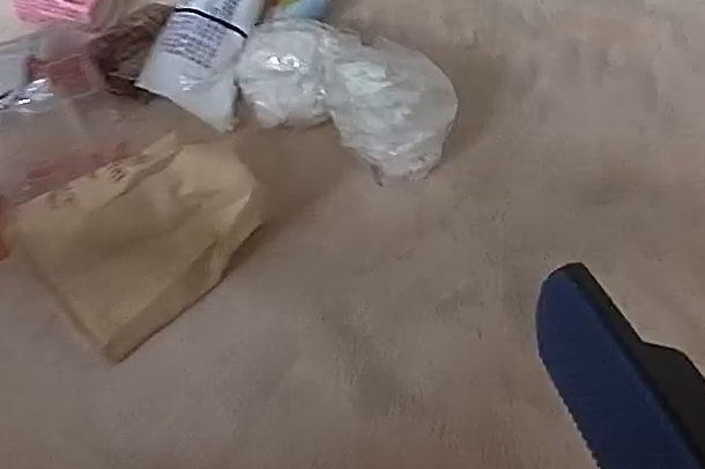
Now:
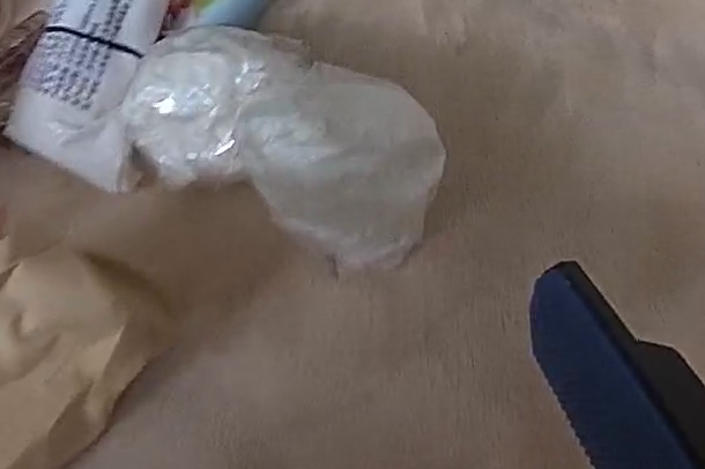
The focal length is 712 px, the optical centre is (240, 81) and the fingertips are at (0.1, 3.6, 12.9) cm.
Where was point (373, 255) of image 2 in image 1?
[408, 169]
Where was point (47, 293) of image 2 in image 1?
[199, 169]
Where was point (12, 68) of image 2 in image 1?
[139, 40]
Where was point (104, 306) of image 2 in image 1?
[240, 177]
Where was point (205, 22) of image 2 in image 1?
[290, 15]
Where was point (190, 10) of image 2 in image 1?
[277, 7]
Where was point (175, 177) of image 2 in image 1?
[268, 118]
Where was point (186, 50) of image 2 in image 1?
[283, 29]
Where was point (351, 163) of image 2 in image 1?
[403, 95]
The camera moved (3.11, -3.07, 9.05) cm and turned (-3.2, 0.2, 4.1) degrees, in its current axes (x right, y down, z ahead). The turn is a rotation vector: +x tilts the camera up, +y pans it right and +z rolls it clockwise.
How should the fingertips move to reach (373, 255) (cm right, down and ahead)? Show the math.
In image 1: (408, 169)
Lens distortion: small
Corrected for the turn = (408, 169) rotated by (3.2, -0.2, -4.1) degrees = (409, 117)
Parallax in y = 117 - 255 = -138 px
Pixels from centre = 117 - 81 = 36 px
Depth = (focal length * move down - pixels from centre * move ahead) / parallax = (712 * (-3.07) - 36 * 9.05) / (-138) = (-2185.84 - 325.8) / (-138) = -2511.64 / (-138) = 18.2 cm
Right of the camera ≈ 3.5 cm
Down from the camera ≈ 4.6 cm
Offset = (right, down, depth) - fingertips = (3.5, 4.6, 18.2) - (0.1, 3.6, 12.9) = (3.4, 1.0, 5.3) cm
Between the fingers? no
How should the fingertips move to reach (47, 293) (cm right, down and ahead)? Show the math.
In image 1: (199, 169)
Lens distortion: too large to triangulate
Estimated depth ≈ 15.2 cm
Right of the camera ≈ -4.4 cm
Down from the camera ≈ 4.8 cm
Offset = (right, down, depth) - fingertips = (-4.4, 4.8, 15.2) - (0.1, 3.6, 12.9) = (-4.5, 1.2, 2.3) cm
Between the fingers? no
